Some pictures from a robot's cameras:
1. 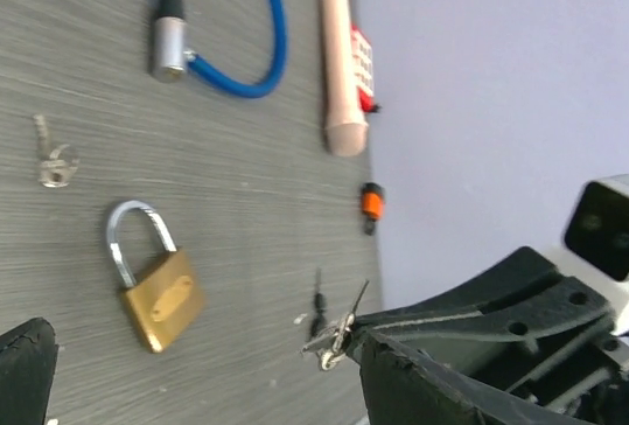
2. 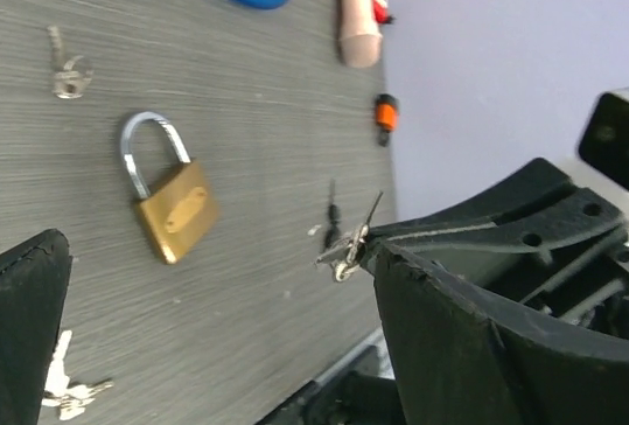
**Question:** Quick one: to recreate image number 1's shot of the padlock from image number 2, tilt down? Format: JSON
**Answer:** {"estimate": "no"}

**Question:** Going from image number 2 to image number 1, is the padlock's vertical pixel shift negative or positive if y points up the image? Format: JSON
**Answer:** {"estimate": "negative"}

